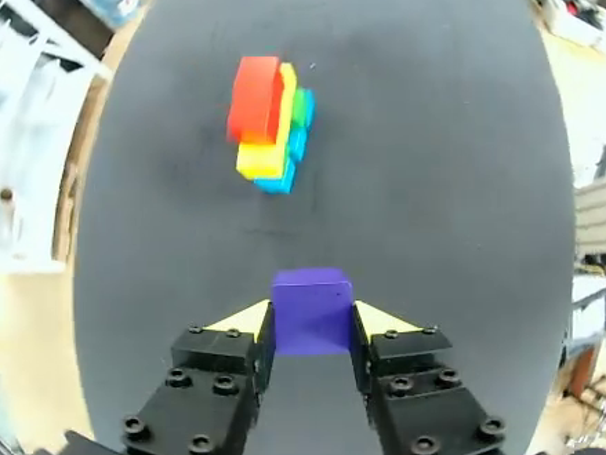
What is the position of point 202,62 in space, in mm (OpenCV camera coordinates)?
(-139, -218, 328)

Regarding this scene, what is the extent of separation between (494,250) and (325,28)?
336 mm

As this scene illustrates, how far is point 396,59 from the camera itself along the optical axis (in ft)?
0.951

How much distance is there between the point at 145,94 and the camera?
0.338 meters

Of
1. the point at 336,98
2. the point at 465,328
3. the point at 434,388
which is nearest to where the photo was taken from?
the point at 434,388

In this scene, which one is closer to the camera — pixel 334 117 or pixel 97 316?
pixel 334 117

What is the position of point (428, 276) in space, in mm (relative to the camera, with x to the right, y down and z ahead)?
(125, 51, 270)

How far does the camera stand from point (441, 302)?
0.266 m

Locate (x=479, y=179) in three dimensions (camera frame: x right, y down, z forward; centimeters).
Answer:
(18.9, -4.7, 26.7)

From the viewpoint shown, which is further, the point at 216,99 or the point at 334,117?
the point at 216,99

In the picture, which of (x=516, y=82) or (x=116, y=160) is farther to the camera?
(x=116, y=160)

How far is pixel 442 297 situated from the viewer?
0.266 m

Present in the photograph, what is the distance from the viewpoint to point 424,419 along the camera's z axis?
0.053 m

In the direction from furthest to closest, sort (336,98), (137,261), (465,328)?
(137,261), (336,98), (465,328)

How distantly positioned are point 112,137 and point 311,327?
395mm

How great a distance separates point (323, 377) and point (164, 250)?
225mm

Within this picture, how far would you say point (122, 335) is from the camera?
31.4cm

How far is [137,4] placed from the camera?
1264 millimetres

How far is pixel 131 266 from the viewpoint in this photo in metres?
0.318

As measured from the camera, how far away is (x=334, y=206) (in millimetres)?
289

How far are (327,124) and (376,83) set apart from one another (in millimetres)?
77

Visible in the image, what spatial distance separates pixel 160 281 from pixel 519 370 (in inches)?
17.26

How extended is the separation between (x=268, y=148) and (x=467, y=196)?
0.208 meters
